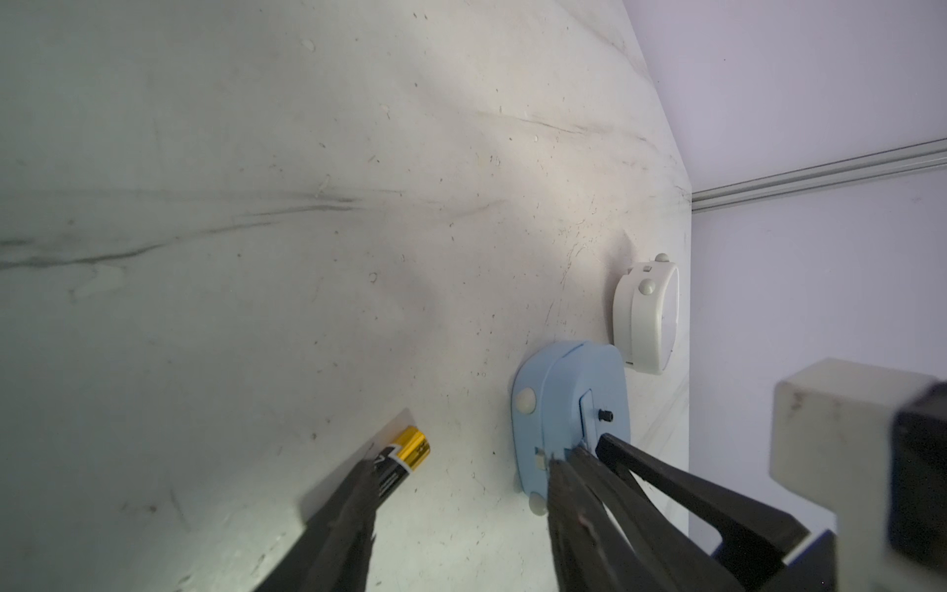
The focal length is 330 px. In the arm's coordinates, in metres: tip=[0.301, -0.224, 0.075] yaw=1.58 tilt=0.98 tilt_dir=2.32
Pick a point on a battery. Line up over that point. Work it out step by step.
Battery: pixel (402, 455)
Where the gripper would land: (363, 441)
Gap right in the picture ≈ 0.010 m
Gap up in the picture ≈ -0.005 m
Picture right, in the arm's axes = (cos(yaw), sin(yaw)) = (cos(1.58), sin(1.58)) = (-0.009, 1.000)
Picture up, in the arm's axes = (-sin(yaw), cos(yaw)) = (-1.000, -0.009)
Move = gap right × picture right + gap up × picture up = 0.010 × (-0.009, 1.000) + (-0.005) × (-1.000, -0.009) = (0.005, 0.010) m
Target = tip + move = (0.301, -0.224) + (0.005, 0.010) = (0.306, -0.214) m
Distance to move = √(0.005² + 0.010²) = 0.011 m
Lined up before moving (within 0.02 m)? 0.011 < 0.02, so yes
